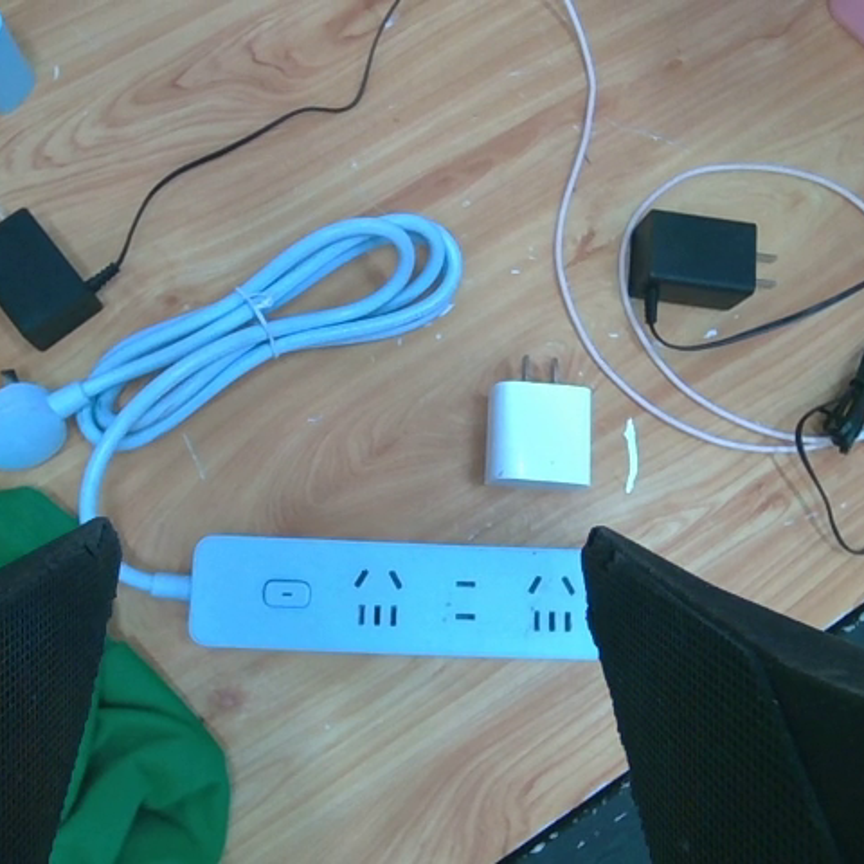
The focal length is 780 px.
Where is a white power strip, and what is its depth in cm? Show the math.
Position in the image: (290, 594)
Opposite edges: (392, 653), (396, 543)
Size in pixels = sqrt((396 - 392)^2 + (653 - 543)^2) = 110 px
Actual size: about 4.3 cm
Depth = focal length * actual size / size in pixels = 780 * 4.3 / 110 = 30.5 cm
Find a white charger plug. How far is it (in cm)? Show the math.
Position in the image: (540, 409)
Opposite edges: (537, 486), (542, 382)
Size in pixels = sqrt((542 - 537)^2 + (486 - 382)^2) = 104 px
Actual size: about 4.4 cm
Depth = focal length * actual size / size in pixels = 780 * 4.4 / 104 = 33.0 cm
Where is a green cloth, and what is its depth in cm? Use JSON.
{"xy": [148, 796], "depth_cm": 29.1}
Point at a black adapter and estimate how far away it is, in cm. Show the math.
Position in the image: (42, 292)
Opposite edges: (6, 217), (84, 320)
Size in pixels = sqrt((84 - 6)^2 + (320 - 217)^2) = 129 px
Actual size: about 5.3 cm
Depth = focal length * actual size / size in pixels = 780 * 5.3 / 129 = 32.0 cm
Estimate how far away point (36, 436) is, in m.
0.318
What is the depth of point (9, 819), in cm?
10.3
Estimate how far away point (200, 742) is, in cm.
30.6
